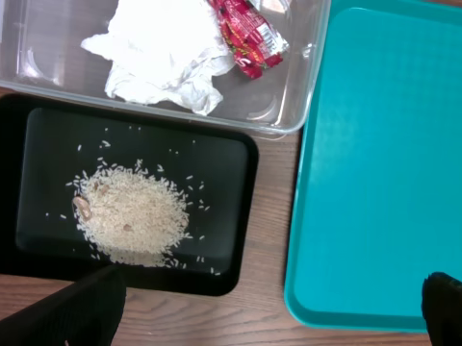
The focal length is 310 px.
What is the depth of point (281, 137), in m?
0.382
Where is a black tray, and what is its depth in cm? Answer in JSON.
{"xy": [31, 243], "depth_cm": 36.0}
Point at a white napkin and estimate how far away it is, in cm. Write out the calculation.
Position in the image: (164, 46)
Opposite edges: (105, 57), (232, 57)
Size in pixels = 232 − 105 = 127 px
Physical size ≈ 13.6 cm
Depth = focal length × physical size / size in pixels = 310 × 13.6 / 127 = 33.2 cm
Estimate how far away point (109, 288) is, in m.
0.087
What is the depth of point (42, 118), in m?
0.347
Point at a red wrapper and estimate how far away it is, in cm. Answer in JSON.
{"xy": [258, 44], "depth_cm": 34.1}
